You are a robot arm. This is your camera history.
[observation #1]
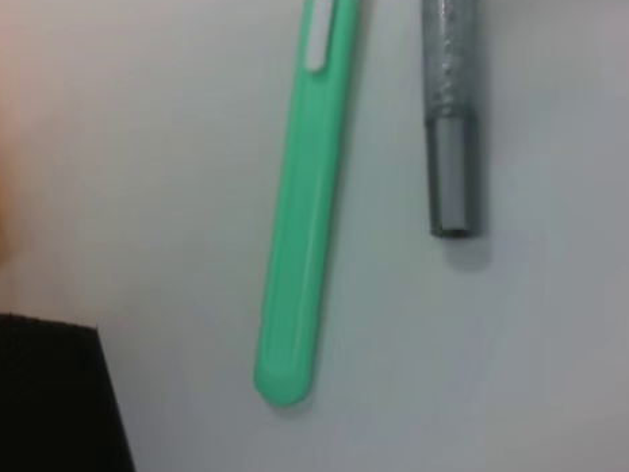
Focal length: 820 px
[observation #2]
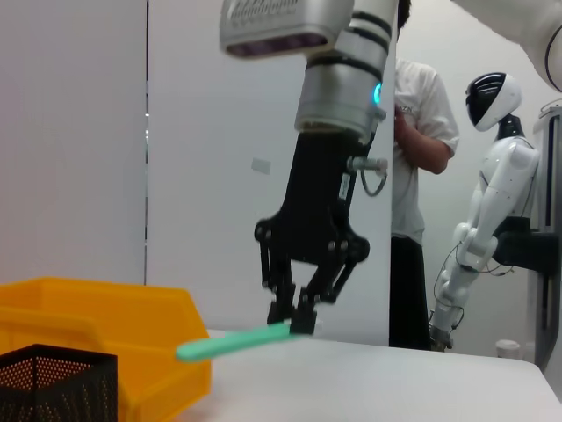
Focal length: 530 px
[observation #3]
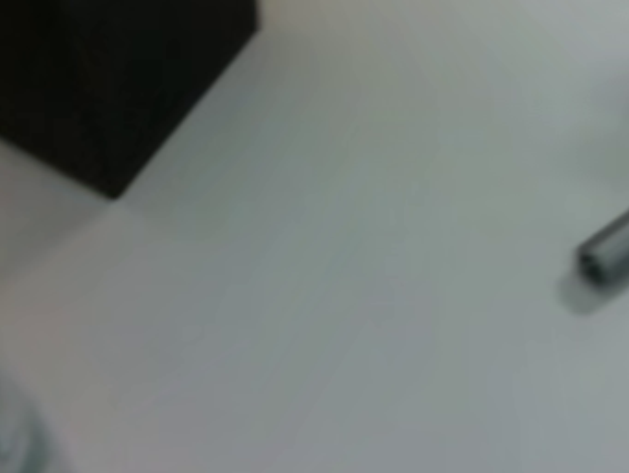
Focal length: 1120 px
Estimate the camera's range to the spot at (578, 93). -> around 307 mm
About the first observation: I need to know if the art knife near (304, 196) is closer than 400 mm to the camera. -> yep
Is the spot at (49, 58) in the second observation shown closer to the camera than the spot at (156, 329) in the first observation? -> nope
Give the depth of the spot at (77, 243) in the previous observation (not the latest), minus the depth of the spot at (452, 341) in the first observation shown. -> 518 mm
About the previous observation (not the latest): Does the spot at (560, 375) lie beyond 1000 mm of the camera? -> yep
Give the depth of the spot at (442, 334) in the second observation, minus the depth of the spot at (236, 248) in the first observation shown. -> 1648 mm
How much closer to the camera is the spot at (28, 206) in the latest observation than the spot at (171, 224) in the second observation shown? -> 584 mm
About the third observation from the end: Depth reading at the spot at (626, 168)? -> around 208 mm
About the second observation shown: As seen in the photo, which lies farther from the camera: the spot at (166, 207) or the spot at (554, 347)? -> the spot at (554, 347)
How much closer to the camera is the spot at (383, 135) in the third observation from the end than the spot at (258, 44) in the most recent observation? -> 83 mm
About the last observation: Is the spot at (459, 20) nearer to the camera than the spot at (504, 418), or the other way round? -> the spot at (504, 418)
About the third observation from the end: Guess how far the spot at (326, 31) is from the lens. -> around 234 mm
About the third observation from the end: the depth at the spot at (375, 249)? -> around 227 mm
